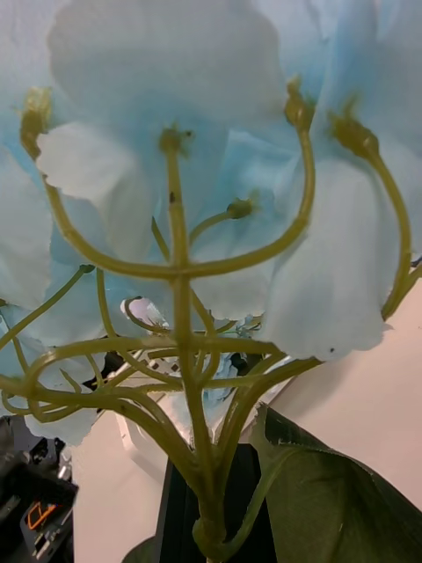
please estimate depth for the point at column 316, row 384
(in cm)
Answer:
Roughly 52.0 cm from the viewpoint.
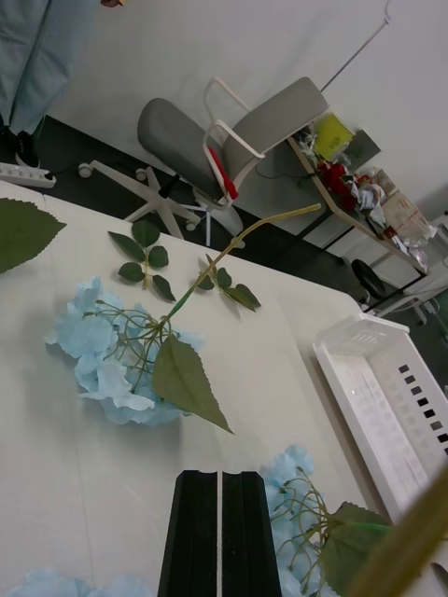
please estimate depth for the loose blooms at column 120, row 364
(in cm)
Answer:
Roughly 32.9 cm from the viewpoint.
